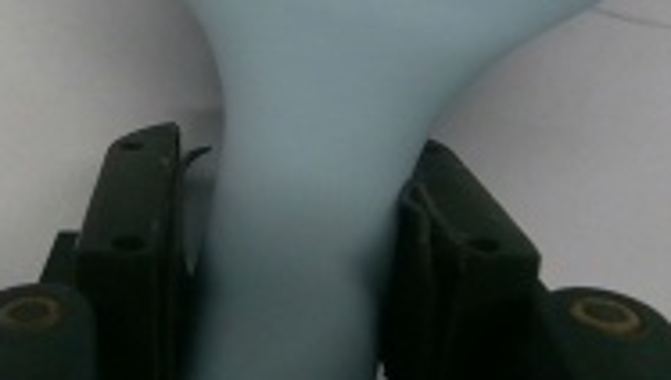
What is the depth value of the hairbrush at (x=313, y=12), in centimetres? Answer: ~7.3 centimetres
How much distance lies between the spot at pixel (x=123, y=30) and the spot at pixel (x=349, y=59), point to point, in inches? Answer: ~1.7 inches
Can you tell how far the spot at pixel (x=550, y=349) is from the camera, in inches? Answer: ~2.7 inches
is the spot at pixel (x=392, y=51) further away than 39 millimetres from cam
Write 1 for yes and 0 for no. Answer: 1
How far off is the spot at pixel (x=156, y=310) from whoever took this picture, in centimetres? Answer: ~7.0 centimetres
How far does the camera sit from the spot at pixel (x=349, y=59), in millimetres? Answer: ~74 millimetres
